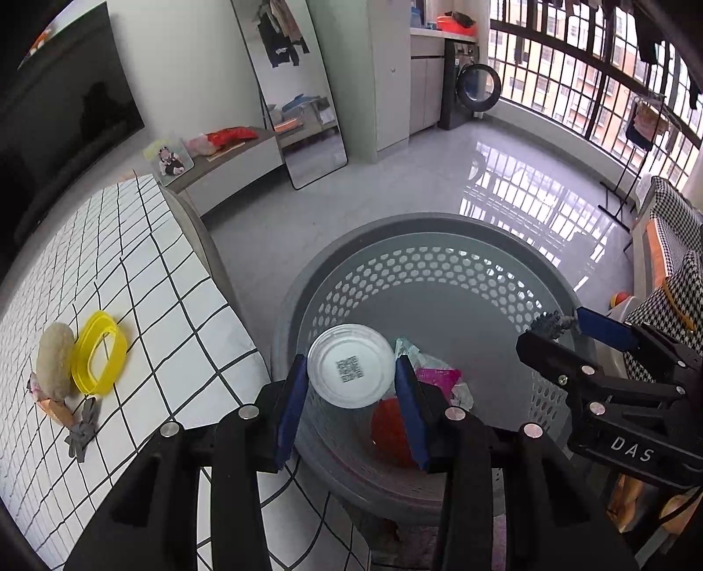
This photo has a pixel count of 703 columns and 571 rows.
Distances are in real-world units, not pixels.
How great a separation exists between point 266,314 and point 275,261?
0.273m

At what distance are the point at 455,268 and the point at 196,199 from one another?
4.102 feet

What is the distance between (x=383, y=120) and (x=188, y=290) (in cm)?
159.7

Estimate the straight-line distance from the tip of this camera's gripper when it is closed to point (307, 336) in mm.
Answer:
97

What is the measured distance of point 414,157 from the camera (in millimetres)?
1605

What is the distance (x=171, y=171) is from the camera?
100.7 cm

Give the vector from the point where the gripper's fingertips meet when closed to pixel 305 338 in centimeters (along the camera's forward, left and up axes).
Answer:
(8.5, 3.8, -0.1)

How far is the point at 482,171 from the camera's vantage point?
1.507 metres

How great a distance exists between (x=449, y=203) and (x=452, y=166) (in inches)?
17.10

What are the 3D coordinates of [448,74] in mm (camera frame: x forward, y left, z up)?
(1446, -732, 1669)

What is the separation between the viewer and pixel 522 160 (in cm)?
163.3

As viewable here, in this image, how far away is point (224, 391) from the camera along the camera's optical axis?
0.140m

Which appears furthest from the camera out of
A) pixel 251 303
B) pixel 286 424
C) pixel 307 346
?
pixel 251 303

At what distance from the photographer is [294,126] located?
1.251 m

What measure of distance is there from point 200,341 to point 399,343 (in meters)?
0.291

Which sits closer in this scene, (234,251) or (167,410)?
(167,410)

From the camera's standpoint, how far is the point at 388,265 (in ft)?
0.929

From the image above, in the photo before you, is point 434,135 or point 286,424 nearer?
point 286,424

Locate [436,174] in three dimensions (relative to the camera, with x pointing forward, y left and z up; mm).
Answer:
(1485, -515, 737)

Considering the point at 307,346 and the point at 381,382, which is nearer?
the point at 381,382

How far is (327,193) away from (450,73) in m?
1.416

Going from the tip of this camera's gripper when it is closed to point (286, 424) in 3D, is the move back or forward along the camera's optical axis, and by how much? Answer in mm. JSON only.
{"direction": "back", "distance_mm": 52}

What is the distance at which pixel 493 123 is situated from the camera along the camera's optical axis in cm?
202.1

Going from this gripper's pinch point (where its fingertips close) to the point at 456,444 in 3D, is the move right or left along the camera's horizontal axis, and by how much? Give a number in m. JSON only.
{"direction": "right", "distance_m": 0.030}

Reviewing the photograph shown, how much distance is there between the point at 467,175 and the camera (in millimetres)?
1479

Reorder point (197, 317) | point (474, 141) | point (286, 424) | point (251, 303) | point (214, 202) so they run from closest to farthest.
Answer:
point (286, 424) → point (197, 317) → point (251, 303) → point (214, 202) → point (474, 141)

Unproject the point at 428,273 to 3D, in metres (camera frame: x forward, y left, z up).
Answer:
(0.301, -0.088, 0.023)
